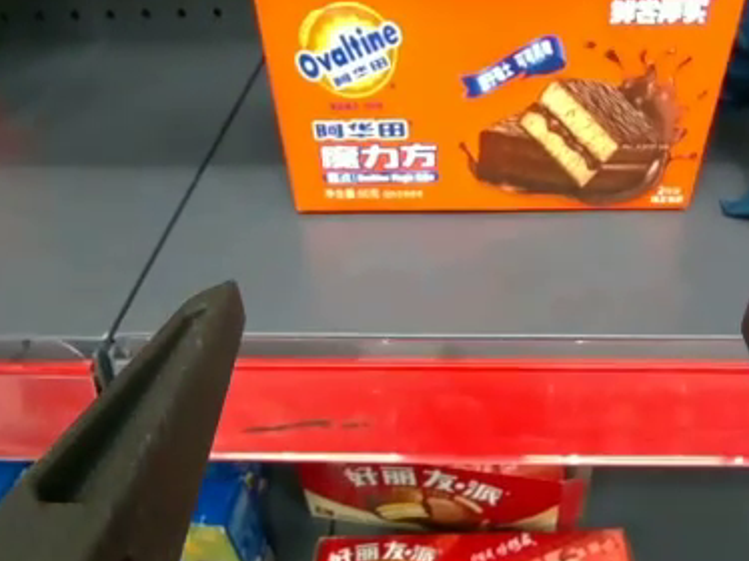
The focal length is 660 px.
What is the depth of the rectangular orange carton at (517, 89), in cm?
26.2
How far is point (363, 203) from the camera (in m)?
0.297
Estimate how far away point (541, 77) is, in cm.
25.8
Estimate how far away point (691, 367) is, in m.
0.229
